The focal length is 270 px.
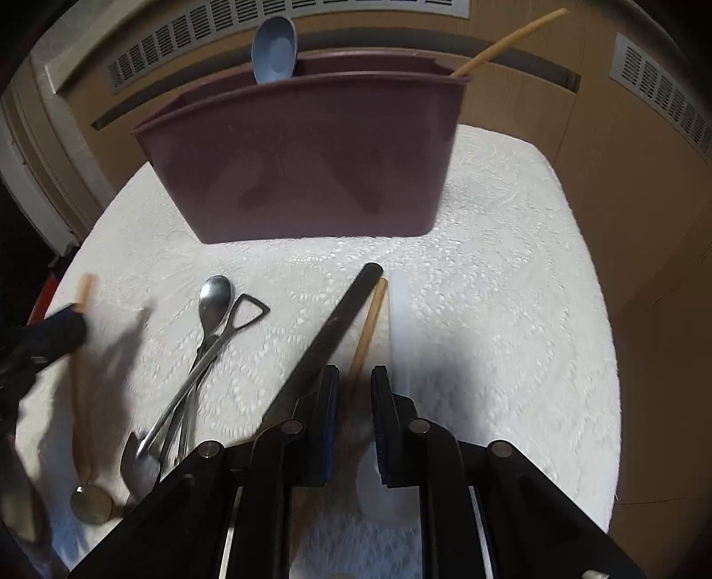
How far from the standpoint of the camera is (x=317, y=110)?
101 mm

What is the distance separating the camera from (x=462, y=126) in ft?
0.879

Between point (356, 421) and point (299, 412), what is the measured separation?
40 mm

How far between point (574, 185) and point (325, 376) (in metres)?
0.442

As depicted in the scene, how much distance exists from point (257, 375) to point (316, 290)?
0.191 ft

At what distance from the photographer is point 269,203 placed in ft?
0.499

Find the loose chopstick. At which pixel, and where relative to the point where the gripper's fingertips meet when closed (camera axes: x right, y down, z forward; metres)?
(369,324), offset (0.007, -0.025, 0.014)

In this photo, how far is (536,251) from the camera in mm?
164

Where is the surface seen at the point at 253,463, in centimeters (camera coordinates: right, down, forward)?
(-2.7, 4.3, 6.1)

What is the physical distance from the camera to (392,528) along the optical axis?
9.1 cm

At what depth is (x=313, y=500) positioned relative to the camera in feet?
0.329

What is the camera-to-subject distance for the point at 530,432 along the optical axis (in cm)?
10.7

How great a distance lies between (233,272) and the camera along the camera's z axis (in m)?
0.169

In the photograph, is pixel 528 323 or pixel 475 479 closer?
pixel 475 479

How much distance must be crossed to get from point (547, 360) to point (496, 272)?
63 mm

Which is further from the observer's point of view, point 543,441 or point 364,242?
point 364,242

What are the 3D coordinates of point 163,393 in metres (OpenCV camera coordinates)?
(-0.113, 0.054, 0.127)

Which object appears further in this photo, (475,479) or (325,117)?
(325,117)
